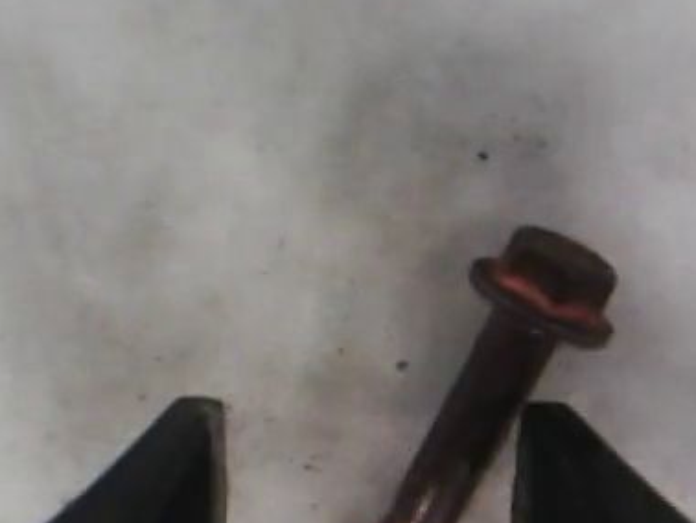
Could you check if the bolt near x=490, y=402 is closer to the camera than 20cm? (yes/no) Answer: Yes
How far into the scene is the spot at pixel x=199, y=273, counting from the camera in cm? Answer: 14.4
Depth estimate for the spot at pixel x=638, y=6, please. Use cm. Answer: 12.2
